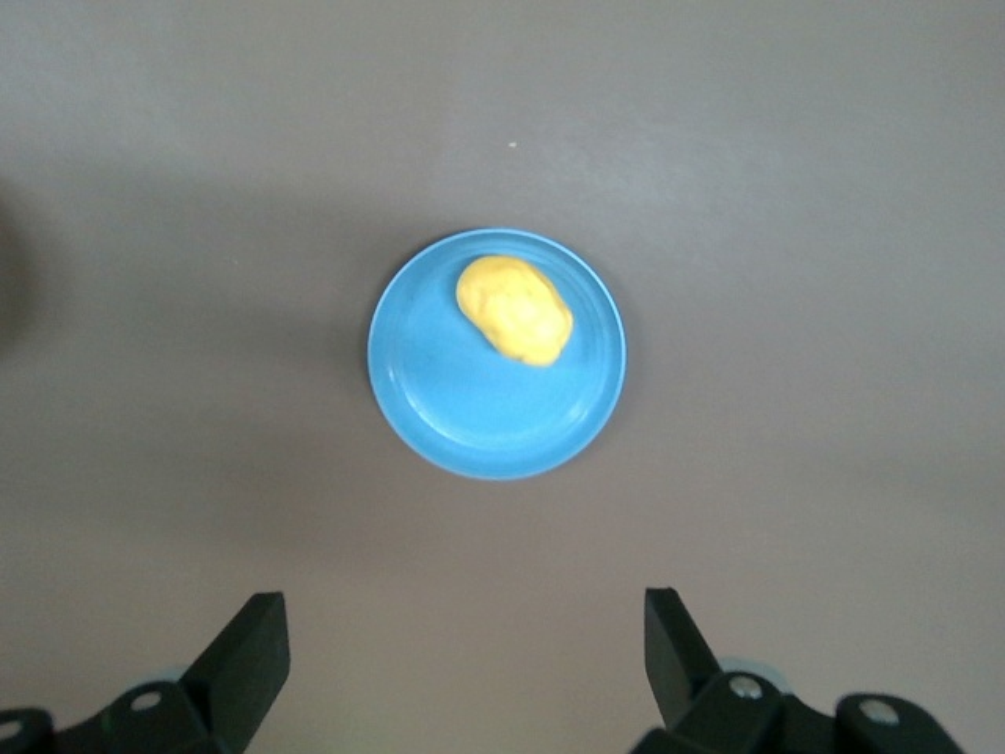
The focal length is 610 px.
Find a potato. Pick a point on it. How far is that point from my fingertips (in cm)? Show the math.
Where the fingertips would meet: at (466, 600), depth ≈ 16.4 cm
Potato: at (512, 310), depth ≈ 41.9 cm
Forward = object depth - fingertip depth = 41.9 - 16.4 = 25.5 cm
Right of the fingertips ≈ 1.5 cm
Down from the fingertips ≈ -10.7 cm
Straight-line distance = √(forward² + right² + down²) = √(25.5² + 1.5² + (-10.7)²) = 27.7 cm
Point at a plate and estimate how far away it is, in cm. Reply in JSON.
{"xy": [487, 417], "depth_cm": 48.9}
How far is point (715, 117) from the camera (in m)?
0.429
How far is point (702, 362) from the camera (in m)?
0.479
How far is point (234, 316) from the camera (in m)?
0.479
